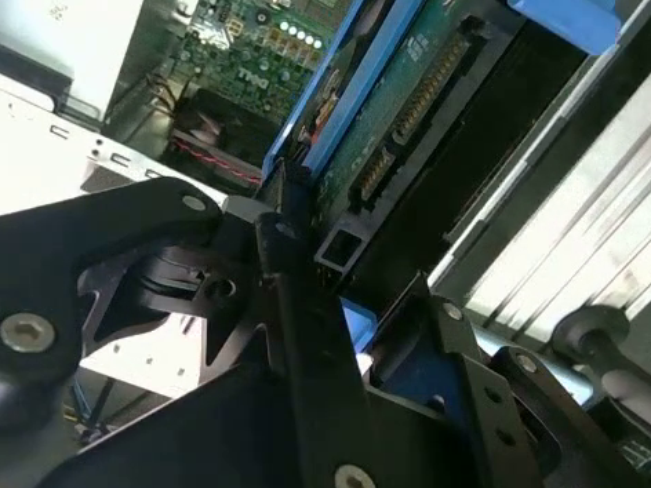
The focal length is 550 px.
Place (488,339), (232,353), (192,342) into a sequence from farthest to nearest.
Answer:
1. (192,342)
2. (488,339)
3. (232,353)

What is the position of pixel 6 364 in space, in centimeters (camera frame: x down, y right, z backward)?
(1.4, -3.7, -6.1)

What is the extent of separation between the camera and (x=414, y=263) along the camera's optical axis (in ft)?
0.405

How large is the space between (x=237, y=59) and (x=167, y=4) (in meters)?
0.088

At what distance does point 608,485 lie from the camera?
0.313ft

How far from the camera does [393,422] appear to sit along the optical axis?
8.5cm

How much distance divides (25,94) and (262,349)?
287 mm

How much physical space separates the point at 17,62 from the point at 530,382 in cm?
31.8

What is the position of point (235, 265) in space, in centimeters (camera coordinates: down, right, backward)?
(0.4, -1.8, -11.1)

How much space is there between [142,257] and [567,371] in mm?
614

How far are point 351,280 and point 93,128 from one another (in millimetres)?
256

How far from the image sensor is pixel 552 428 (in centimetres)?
10.8

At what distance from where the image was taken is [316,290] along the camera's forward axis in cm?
9.7

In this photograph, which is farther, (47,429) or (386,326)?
(386,326)

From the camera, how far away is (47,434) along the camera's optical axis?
6.5 centimetres

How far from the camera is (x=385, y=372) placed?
0.407ft

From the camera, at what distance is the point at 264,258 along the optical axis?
0.102 m

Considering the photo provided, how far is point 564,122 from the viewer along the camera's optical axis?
1.034 feet

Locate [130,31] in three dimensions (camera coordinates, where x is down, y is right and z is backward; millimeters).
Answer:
(-118, -108, -299)

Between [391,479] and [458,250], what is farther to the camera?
[458,250]

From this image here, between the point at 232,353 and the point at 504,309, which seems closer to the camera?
the point at 232,353

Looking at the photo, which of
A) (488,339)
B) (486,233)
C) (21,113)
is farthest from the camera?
(488,339)

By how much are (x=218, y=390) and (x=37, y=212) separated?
40 mm
